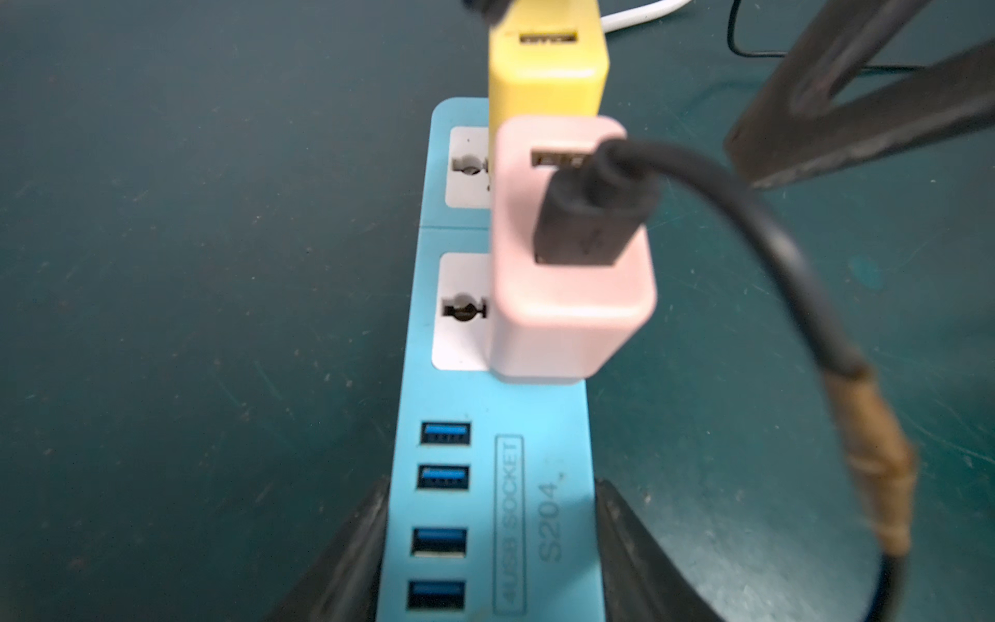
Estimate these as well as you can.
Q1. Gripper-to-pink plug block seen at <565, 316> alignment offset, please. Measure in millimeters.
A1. 12 mm to the right and 60 mm up

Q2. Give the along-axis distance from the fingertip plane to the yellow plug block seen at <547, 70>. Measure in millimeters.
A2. 21 mm

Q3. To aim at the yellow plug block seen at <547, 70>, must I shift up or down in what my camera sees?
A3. up

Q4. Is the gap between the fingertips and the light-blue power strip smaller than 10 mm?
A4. no

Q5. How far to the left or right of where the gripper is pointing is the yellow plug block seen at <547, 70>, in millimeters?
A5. 11 mm to the right

